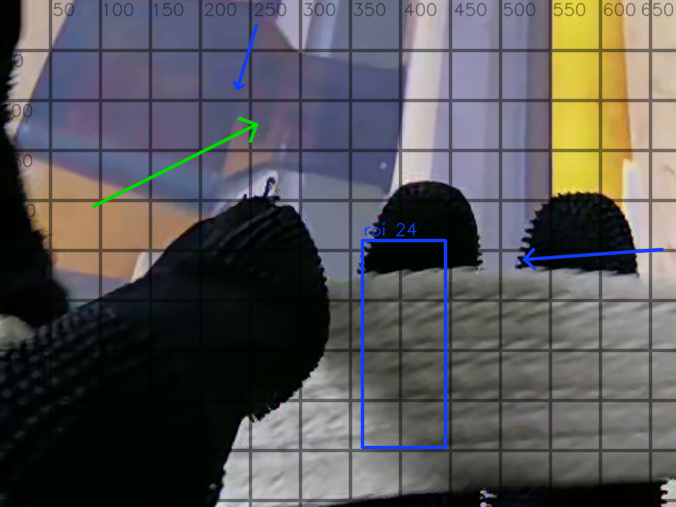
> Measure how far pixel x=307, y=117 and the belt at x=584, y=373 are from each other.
50 cm.
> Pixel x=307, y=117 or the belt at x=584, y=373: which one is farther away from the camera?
Pixel x=307, y=117.
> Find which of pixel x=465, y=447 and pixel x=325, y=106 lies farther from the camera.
Pixel x=325, y=106.
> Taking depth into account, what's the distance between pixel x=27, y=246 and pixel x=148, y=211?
32 cm.
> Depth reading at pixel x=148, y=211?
53 cm.
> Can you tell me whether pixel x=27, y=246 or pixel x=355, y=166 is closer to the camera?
Pixel x=27, y=246.
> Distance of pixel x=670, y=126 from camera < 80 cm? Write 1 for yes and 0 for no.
1
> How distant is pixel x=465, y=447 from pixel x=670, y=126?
46 cm.
